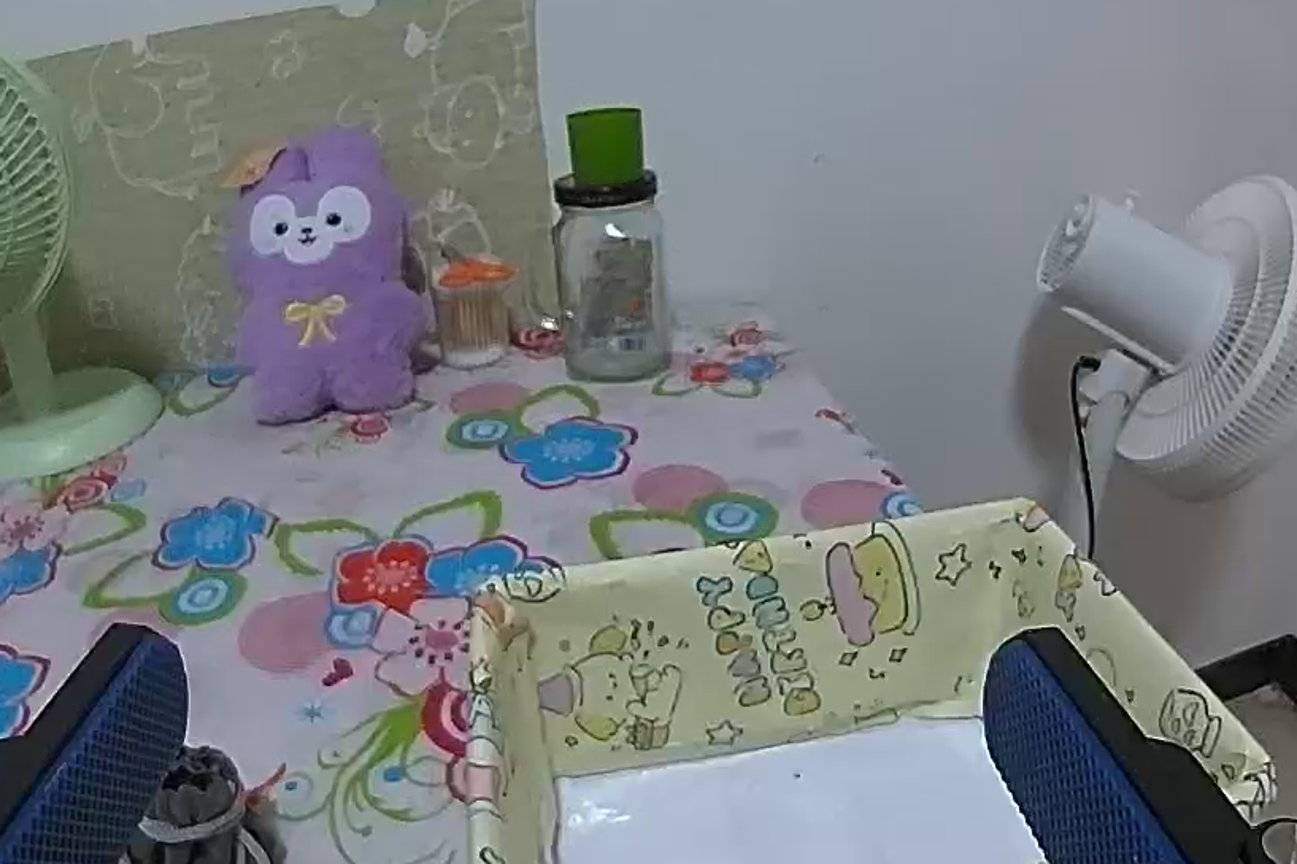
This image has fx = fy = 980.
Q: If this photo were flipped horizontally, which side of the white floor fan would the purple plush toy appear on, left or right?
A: right
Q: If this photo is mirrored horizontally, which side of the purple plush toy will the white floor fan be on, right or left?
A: left
